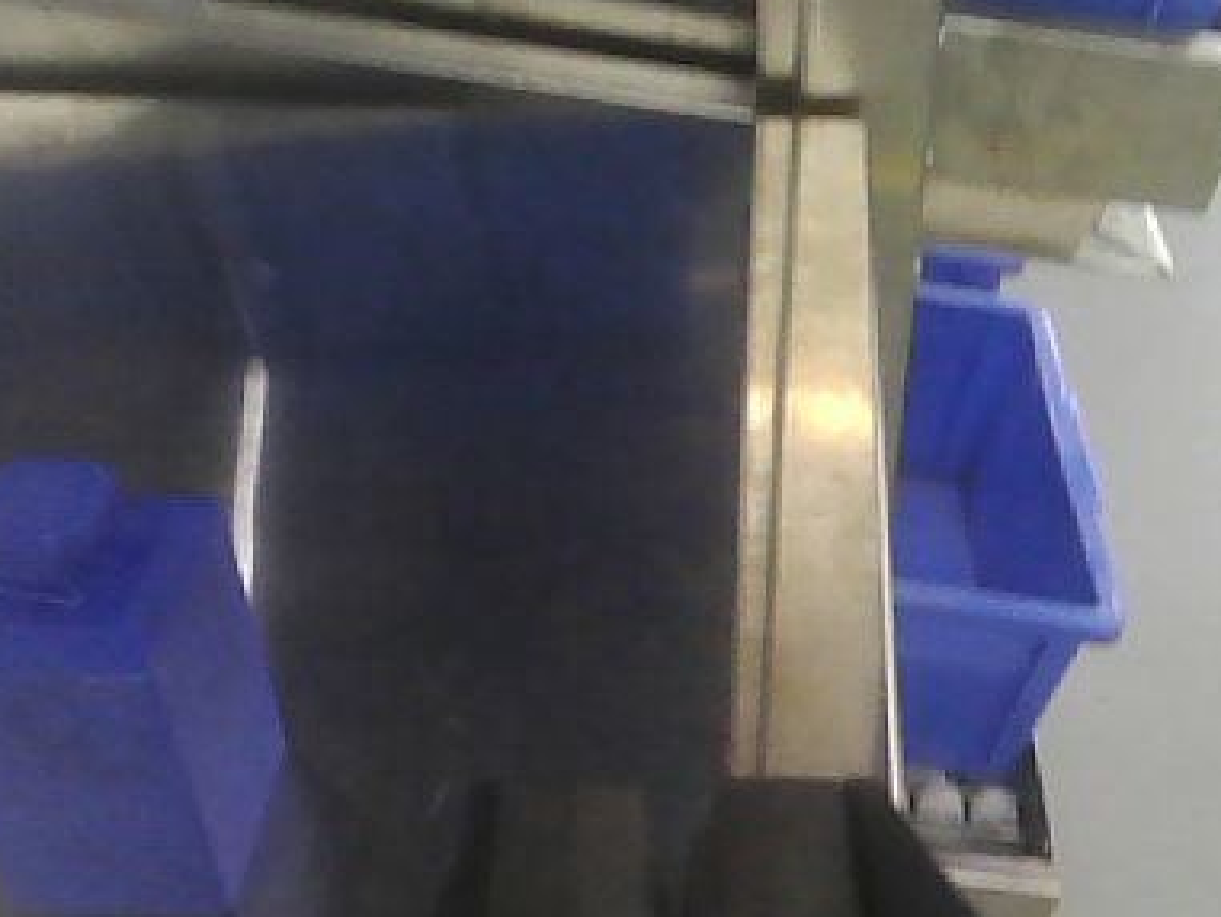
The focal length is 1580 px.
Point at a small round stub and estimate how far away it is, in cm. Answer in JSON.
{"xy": [33, 527], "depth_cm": 26.6}
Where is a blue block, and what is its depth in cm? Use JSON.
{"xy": [78, 671], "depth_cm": 26.2}
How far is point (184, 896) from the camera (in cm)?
30.1
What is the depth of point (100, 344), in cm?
45.2
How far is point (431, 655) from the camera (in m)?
0.357
